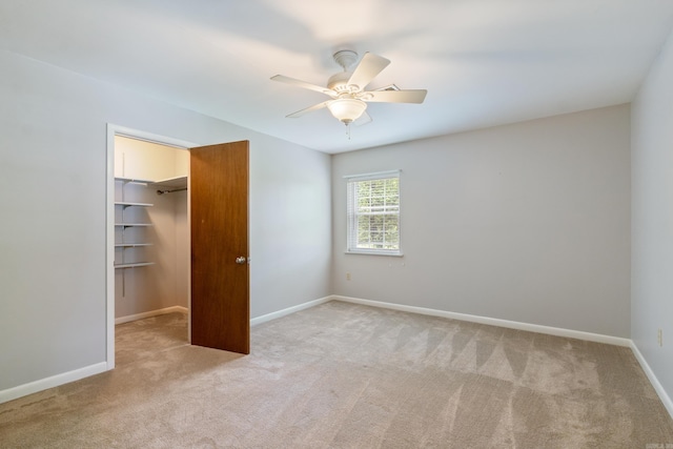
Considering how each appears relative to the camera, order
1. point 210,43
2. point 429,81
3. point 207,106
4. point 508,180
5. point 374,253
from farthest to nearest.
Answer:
point 374,253 > point 508,180 > point 207,106 > point 429,81 > point 210,43

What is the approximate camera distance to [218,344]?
3.36 meters

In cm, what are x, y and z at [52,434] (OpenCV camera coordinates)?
(-165, 122, 197)

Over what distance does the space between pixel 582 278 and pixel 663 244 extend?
1427 millimetres

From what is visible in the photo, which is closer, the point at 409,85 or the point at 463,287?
the point at 409,85

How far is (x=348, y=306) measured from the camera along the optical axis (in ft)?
16.7

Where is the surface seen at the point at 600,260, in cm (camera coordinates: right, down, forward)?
(273, 37, 350)

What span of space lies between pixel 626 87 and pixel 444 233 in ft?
7.57

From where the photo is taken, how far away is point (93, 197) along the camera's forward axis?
2.80 m

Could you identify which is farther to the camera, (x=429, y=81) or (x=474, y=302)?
(x=474, y=302)

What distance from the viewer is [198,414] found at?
2.17m

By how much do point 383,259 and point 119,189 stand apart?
3.70 meters

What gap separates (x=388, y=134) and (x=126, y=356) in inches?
148

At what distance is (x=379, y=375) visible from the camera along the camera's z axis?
2.75 m

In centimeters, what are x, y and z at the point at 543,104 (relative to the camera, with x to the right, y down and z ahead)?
(205, -119, 336)

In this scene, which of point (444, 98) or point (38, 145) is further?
point (444, 98)

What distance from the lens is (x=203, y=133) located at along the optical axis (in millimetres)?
3656

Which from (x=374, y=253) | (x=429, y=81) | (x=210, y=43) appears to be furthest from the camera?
(x=374, y=253)

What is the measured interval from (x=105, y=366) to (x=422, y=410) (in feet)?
8.42

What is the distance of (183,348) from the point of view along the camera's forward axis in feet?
11.1

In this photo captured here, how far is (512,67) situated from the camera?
2588 millimetres

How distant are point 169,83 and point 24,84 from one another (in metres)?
0.96

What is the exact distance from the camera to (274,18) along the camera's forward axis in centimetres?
196
